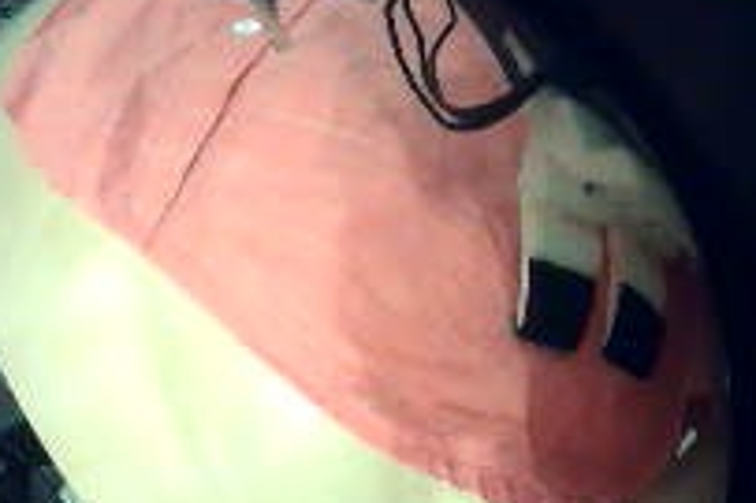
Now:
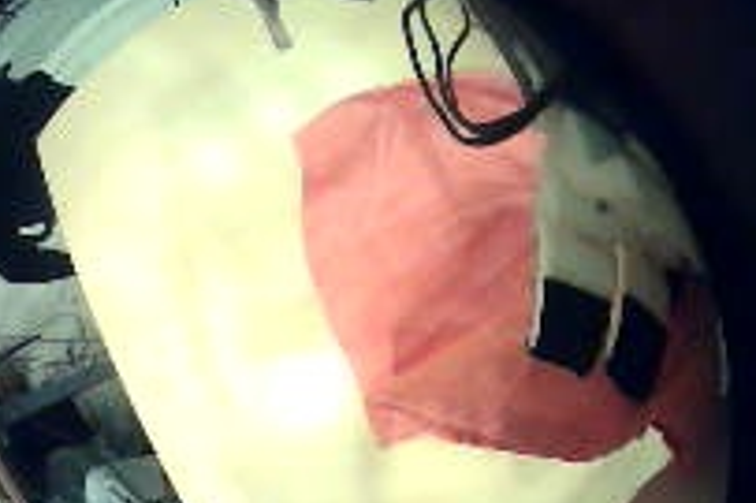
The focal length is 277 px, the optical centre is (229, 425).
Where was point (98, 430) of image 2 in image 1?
hidden
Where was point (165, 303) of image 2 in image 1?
[4, 259]
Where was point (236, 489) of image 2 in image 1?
[108, 476]
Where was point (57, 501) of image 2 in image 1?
out of view
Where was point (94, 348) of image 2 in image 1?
hidden
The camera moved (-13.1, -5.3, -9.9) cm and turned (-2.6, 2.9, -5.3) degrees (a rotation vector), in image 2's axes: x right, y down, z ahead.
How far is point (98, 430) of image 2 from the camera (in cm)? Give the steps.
In image 1: hidden, so can't triangulate
Depth ≈ 175.9 cm
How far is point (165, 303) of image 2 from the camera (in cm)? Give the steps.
In image 1: (4, 259)
Lens distortion: too large to triangulate
Depth ≈ 26.0 cm
